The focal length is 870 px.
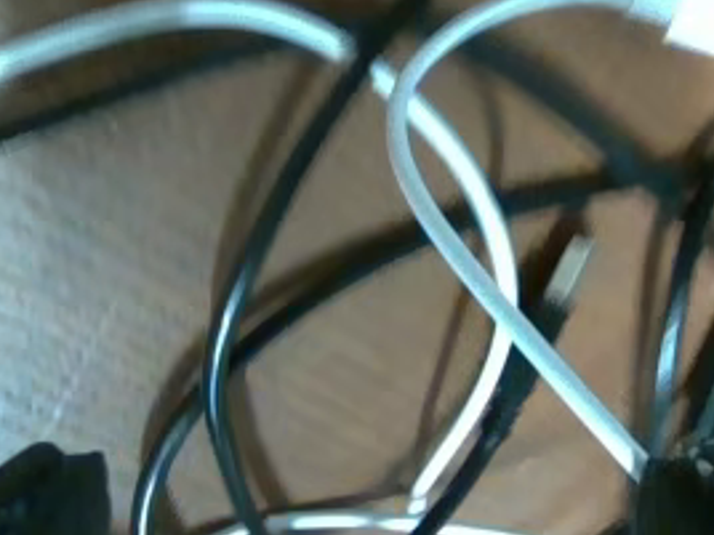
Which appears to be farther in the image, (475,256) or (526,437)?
(526,437)

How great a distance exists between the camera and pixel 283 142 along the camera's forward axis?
5.75 inches

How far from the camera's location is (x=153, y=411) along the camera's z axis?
162 mm

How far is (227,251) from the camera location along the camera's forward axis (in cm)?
15.2

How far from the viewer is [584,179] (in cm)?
17.1

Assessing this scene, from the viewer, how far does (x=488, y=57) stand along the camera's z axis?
0.151 m

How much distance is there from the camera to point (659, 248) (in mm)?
187

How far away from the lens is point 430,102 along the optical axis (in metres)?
0.151

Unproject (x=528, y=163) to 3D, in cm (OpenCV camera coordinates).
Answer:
(3.3, -2.0, 16.5)

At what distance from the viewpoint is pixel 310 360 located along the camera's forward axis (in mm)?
169

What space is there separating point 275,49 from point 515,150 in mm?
51

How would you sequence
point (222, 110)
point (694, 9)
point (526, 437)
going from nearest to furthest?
point (222, 110) < point (694, 9) < point (526, 437)

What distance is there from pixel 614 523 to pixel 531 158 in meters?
0.110

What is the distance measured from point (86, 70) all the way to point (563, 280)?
0.339ft

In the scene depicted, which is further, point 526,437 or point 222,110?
point 526,437

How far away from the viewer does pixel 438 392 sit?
7.22 inches

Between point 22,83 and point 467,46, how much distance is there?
73 mm

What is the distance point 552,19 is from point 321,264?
0.200 feet

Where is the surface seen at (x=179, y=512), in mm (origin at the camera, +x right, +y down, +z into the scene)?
(-35, 48, 175)

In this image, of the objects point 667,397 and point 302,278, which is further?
point 667,397

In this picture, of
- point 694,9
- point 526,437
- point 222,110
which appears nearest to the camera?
point 222,110

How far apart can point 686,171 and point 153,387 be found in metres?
0.115

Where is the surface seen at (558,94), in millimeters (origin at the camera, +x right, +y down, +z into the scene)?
(38, -33, 160)
